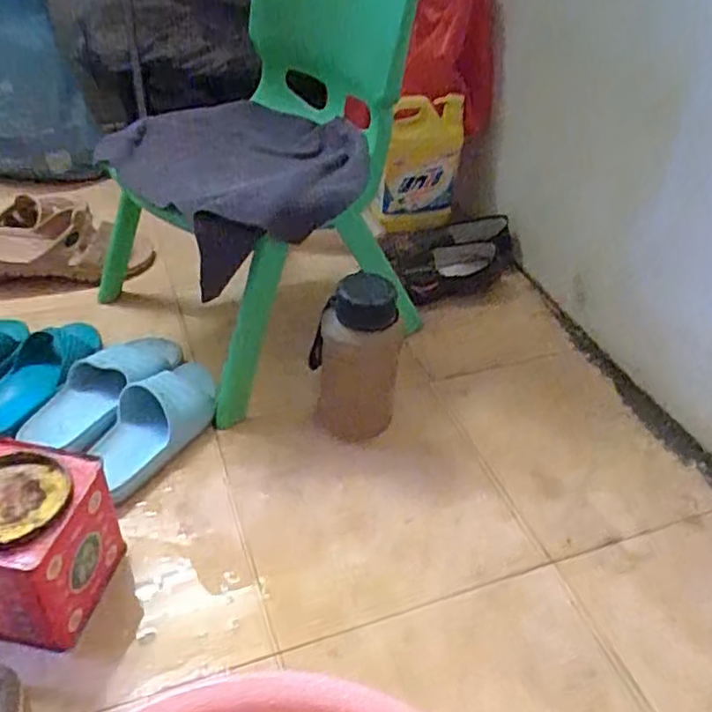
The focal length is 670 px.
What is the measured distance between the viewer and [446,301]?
3.517 feet

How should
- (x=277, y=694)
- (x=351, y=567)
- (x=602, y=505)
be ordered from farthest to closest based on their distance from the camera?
1. (x=602, y=505)
2. (x=351, y=567)
3. (x=277, y=694)

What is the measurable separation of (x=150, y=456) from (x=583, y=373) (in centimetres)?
61.6

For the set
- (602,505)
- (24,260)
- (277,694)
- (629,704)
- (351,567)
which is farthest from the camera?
(24,260)

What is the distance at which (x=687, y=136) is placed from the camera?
2.779 feet

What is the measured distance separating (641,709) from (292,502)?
39.2cm

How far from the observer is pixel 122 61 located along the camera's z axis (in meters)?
1.320

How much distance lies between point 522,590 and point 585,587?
2.67 inches

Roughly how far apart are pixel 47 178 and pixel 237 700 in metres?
1.163

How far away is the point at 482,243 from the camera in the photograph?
1127mm

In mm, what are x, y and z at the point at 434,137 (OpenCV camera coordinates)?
(139, -383, 1182)

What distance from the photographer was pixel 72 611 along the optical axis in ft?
1.947

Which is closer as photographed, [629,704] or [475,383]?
[629,704]

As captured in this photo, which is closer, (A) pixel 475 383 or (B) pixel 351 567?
(B) pixel 351 567

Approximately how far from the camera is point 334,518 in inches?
29.27

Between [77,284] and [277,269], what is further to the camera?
[77,284]

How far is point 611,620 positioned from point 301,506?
13.35 inches

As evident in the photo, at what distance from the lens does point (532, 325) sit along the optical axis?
41.79 inches

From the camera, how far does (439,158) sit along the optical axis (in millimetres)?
1198

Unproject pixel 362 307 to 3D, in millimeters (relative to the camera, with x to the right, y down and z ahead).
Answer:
(7, -53, 743)

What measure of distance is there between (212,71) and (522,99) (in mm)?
758

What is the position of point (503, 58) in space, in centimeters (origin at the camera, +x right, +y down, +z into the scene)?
(24.5, -49.4, 111.7)

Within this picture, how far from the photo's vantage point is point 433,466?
80.8 cm
